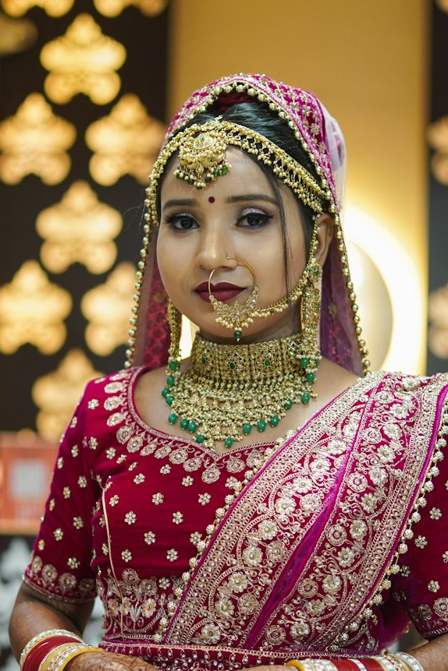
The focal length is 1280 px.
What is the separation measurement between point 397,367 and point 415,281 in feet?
1.15

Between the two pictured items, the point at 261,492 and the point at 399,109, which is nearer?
the point at 261,492

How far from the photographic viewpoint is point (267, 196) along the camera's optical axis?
4.16 ft

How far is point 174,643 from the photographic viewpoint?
121 centimetres

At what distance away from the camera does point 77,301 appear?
4836 mm

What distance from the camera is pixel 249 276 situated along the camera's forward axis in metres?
1.26

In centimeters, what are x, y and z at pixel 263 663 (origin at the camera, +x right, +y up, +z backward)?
(4, -31, -119)

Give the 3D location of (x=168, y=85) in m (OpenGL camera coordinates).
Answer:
(-0.21, 0.96, -4.96)

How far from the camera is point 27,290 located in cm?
486

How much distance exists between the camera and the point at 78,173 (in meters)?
4.89

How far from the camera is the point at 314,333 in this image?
1.33 meters

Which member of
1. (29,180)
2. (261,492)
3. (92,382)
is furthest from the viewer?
(29,180)

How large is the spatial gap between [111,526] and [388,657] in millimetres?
300

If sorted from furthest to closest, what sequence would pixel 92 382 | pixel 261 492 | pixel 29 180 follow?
pixel 29 180, pixel 92 382, pixel 261 492

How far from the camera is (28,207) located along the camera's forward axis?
16.0 feet

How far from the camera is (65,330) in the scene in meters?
4.84

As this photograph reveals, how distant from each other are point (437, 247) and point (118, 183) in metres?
1.22

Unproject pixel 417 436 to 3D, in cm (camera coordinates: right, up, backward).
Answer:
(19, -10, -125)

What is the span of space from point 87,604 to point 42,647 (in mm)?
158

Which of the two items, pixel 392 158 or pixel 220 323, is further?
pixel 392 158

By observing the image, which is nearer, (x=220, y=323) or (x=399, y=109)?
(x=220, y=323)

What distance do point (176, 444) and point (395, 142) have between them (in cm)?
377

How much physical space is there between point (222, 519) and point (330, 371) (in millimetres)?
225
